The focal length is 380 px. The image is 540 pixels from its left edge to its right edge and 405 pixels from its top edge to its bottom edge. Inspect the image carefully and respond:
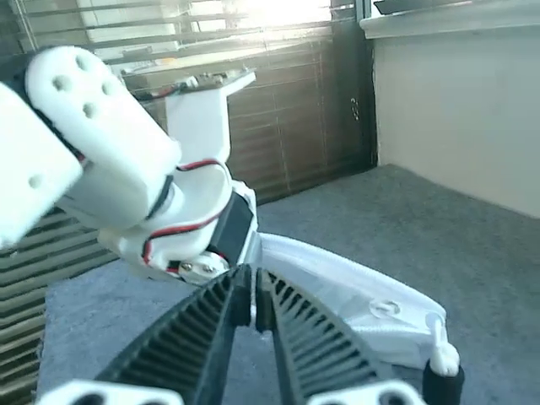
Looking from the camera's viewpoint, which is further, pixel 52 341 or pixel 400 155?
pixel 400 155

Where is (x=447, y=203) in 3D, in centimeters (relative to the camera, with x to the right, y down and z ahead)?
(25.4, 0.1, 57.8)

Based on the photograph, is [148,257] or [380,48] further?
[380,48]

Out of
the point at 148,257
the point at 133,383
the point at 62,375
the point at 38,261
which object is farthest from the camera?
the point at 38,261

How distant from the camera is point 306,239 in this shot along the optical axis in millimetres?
549

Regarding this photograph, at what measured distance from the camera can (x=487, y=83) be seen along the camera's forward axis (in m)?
0.475

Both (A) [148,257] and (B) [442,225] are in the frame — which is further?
(B) [442,225]

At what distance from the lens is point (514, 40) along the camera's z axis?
16.74 inches

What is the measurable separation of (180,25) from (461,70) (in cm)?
38.9

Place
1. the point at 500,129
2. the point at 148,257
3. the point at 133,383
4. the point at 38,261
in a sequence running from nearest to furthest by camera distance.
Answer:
the point at 133,383, the point at 148,257, the point at 500,129, the point at 38,261

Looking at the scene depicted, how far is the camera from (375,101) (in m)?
0.667

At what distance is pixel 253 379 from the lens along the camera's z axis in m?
0.349

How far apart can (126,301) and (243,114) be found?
0.327 meters

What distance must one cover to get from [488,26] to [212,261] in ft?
1.368

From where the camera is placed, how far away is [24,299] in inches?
22.73

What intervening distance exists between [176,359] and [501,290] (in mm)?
406

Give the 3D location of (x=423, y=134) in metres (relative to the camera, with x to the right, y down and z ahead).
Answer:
(0.225, -0.108, 0.600)

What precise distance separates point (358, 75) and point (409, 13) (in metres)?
0.166

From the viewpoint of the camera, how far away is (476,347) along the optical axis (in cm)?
33.9

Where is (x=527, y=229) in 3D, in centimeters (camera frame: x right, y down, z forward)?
(31.5, 3.3, 48.5)

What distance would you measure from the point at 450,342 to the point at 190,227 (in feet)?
0.903

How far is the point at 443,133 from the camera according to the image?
0.565m

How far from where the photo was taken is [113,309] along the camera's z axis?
472 millimetres
